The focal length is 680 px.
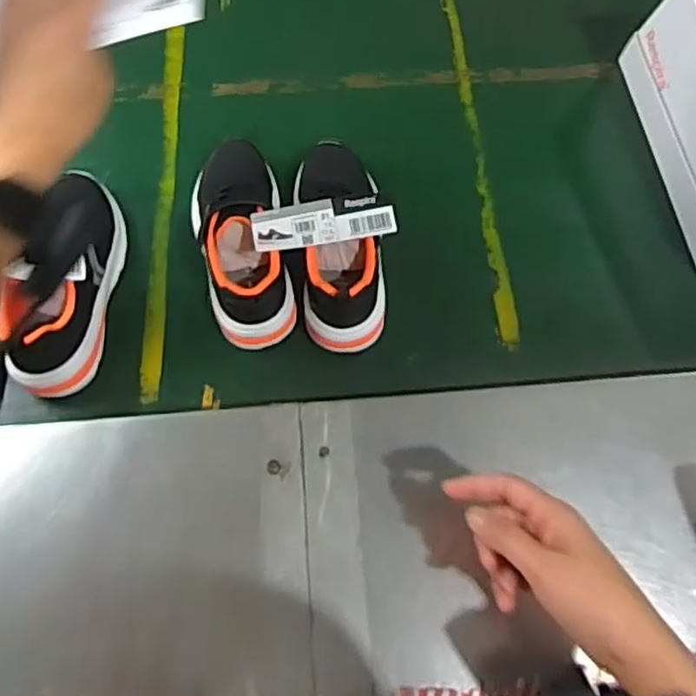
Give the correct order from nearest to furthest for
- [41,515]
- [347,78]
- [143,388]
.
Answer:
[41,515] → [143,388] → [347,78]

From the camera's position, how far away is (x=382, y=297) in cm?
64.8

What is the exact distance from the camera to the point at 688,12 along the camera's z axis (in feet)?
2.104

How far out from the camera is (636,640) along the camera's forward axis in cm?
43.4

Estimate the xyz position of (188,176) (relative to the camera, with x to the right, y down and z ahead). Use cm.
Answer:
(-17.4, -19.0, 71.3)

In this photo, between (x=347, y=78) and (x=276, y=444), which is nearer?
(x=276, y=444)

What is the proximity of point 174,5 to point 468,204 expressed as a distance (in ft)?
1.332

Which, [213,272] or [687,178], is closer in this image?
[213,272]

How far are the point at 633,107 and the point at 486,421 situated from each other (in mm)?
436

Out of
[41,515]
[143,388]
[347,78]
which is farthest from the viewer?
[347,78]

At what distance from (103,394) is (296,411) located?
182 millimetres

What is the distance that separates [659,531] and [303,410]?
0.314 metres

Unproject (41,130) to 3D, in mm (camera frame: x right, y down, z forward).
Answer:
(-189, -135, 395)

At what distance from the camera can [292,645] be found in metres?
0.570

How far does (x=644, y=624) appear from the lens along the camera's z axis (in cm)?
44.1

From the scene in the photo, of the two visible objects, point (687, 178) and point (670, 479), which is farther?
point (687, 178)

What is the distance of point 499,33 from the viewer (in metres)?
1.000

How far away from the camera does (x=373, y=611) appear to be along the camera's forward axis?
22.84 inches

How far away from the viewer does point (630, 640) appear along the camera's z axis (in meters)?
0.435

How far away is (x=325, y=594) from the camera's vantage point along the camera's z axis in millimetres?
581

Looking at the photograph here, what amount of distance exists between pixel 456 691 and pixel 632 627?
0.177 m

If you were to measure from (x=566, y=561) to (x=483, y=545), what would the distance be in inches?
2.25

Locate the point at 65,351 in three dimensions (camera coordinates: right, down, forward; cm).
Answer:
(-24.9, -0.2, 60.5)
